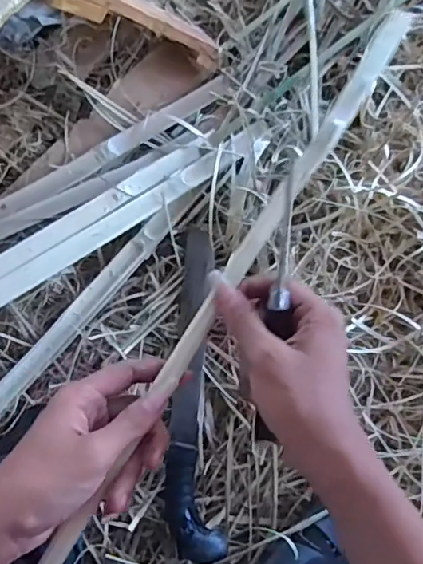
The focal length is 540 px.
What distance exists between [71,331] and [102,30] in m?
0.398

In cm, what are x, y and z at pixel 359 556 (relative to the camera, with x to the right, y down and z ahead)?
(8.5, 15.9, 31.2)

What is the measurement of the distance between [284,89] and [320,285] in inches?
10.25

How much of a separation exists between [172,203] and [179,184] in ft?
0.085

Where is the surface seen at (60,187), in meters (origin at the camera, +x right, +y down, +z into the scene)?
(-0.190, -0.119, 0.684)

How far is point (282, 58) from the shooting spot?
2.417ft

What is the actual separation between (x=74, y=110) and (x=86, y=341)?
302 millimetres

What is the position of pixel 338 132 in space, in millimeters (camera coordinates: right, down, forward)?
(86, -102, 378)

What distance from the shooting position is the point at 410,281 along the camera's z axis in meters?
0.664

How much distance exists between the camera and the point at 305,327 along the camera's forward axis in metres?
0.342

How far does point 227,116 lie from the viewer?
2.343 feet

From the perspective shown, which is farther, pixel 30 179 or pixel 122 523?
pixel 30 179

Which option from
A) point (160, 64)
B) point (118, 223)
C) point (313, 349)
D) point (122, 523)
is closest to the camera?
point (313, 349)

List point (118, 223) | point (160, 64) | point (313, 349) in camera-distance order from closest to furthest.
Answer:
point (313, 349) < point (118, 223) < point (160, 64)

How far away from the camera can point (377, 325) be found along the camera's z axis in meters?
0.656

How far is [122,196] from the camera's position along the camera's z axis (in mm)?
668

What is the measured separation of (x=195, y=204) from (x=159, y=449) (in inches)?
16.38

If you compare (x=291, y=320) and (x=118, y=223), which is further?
(x=118, y=223)

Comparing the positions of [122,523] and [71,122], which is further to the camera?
[71,122]

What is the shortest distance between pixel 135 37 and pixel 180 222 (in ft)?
0.857

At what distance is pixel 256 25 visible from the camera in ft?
2.429

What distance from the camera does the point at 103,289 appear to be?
0.670 metres

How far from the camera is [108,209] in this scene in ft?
2.167
